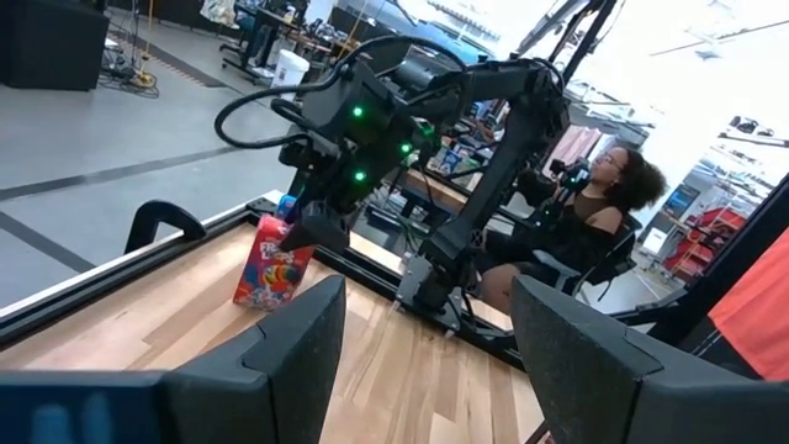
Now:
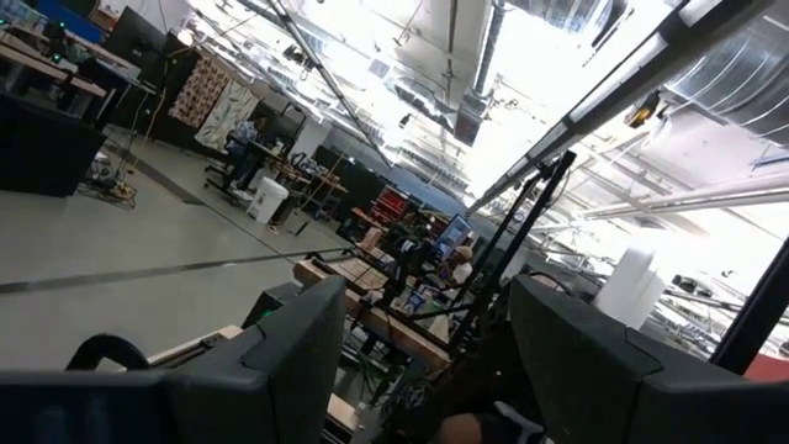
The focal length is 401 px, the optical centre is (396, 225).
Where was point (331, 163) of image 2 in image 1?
[348, 26]
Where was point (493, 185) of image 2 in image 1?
[531, 31]
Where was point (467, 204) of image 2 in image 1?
[501, 57]
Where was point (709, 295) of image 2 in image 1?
[771, 134]
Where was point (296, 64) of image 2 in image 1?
out of view
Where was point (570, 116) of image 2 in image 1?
out of view
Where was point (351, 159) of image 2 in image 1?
[371, 20]
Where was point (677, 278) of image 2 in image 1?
[736, 119]
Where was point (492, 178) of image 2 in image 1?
[529, 23]
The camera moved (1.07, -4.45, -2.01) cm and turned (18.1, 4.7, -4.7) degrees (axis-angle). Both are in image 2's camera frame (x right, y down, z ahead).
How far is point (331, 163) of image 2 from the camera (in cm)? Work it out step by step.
Same point in image 1: (348, 26)
Lens distortion: small
Without the rotation = (348, 26) rotated by (-18.1, -4.7, 4.7) degrees = (331, 161)
Shift in y = 161 - 163 = -2 px, too small to triangulate
Depth ~ 590.1 cm
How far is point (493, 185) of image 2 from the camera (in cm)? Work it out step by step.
Same point in image 1: (531, 31)
Lens distortion: small
Without the rotation = (531, 31) rotated by (-18.1, -4.7, 4.7) degrees = (494, 182)
Shift in y = 182 - 185 = -3 px, too small to triangulate
Depth ~ 496.2 cm
